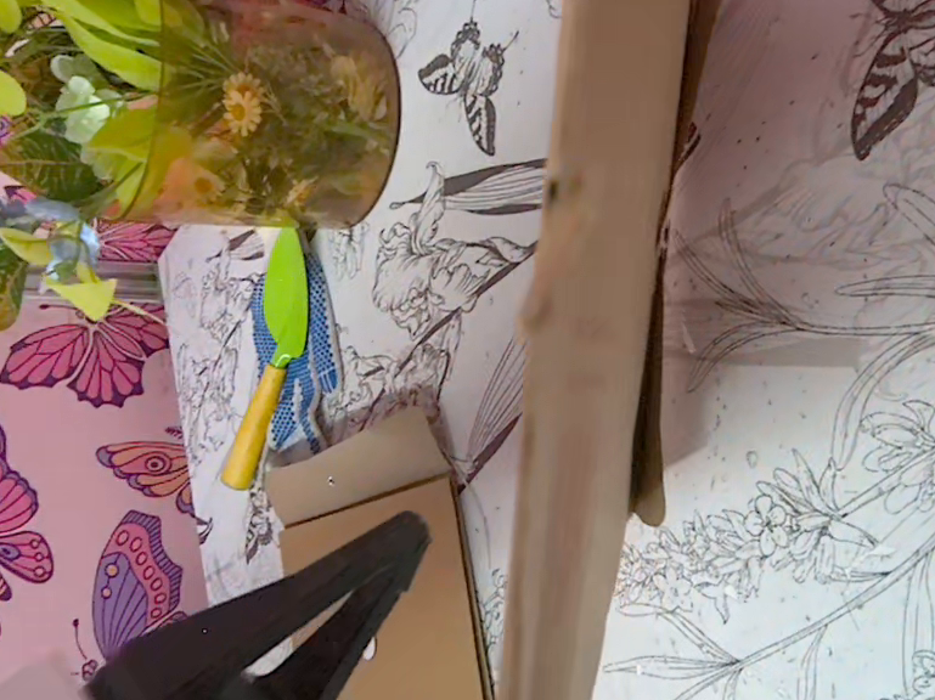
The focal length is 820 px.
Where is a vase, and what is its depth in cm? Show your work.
Pixel: (274, 145)
Edges: (159, 86), (399, 116)
Apparent size = √((399 - 159)² + (116 - 86)²) = 242 px
Actual size ≈ 15.1 cm
Distance = focal length × actual size / apparent size = 820 × 15.1 / 242 = 51.2 cm
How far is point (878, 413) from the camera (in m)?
0.320
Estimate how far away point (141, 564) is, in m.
0.864
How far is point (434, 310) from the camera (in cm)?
53.0
